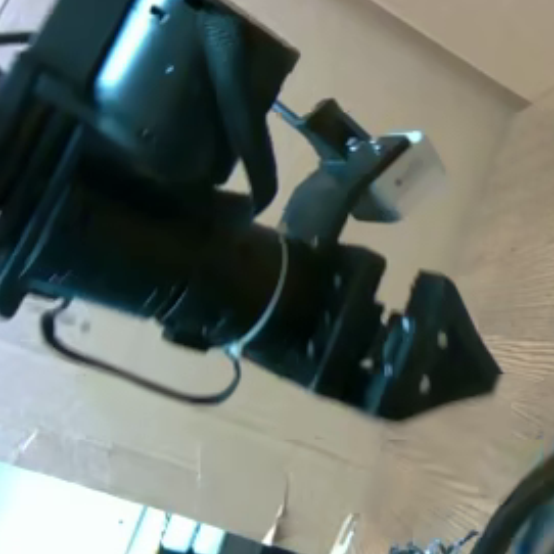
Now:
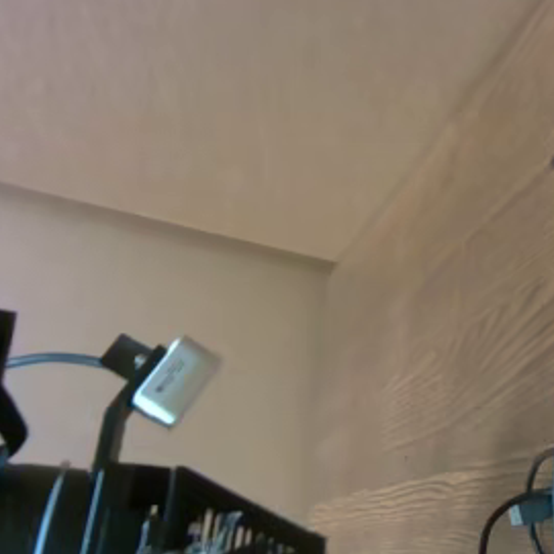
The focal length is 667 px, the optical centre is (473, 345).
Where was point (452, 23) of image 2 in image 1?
out of view
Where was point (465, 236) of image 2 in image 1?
out of view
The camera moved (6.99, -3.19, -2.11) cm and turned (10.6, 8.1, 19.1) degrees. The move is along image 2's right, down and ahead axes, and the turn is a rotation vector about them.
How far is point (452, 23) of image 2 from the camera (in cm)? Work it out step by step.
Same point in image 1: out of view, so can't triangulate
Estimated depth ~ 58.9 cm
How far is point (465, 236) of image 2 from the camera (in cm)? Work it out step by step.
Same point in image 1: out of view, so can't triangulate
Estimated depth ~ 62.7 cm
